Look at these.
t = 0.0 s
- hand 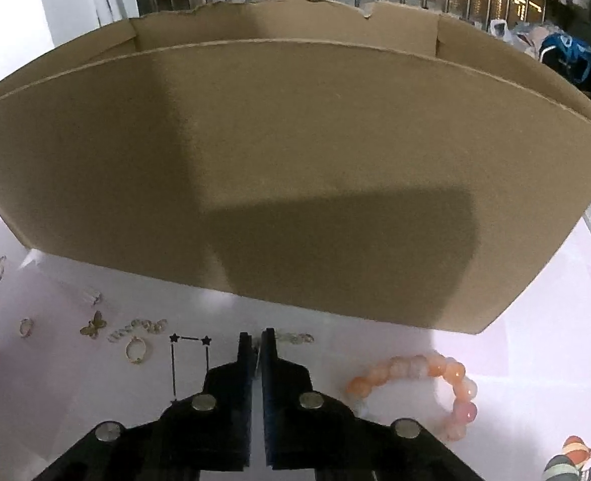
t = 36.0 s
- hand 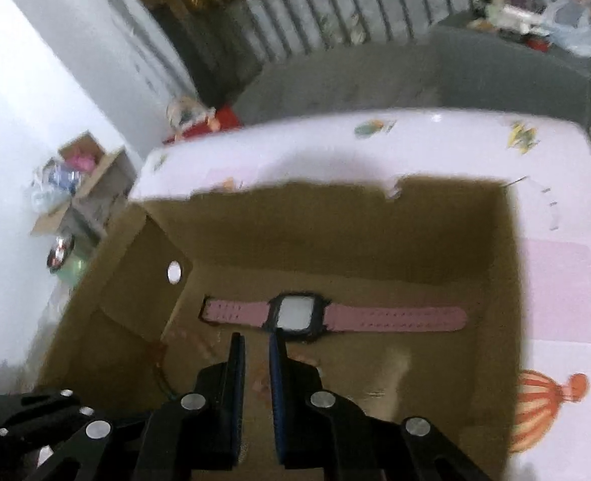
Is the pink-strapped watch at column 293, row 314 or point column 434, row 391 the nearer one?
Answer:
point column 434, row 391
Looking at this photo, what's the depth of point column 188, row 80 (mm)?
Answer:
1228
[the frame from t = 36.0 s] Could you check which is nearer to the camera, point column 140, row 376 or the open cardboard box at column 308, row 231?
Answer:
open cardboard box at column 308, row 231
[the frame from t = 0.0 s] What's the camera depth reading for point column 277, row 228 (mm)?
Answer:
102
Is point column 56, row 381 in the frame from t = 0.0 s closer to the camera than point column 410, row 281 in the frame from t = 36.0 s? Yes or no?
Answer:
yes
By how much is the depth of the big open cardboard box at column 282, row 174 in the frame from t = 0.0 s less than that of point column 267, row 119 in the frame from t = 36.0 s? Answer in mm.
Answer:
1447
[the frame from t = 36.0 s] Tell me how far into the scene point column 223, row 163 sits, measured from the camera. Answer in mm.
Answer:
467
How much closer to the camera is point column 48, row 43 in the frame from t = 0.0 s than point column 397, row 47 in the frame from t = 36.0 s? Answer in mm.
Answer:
931
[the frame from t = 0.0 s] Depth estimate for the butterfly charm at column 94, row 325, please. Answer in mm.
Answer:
133
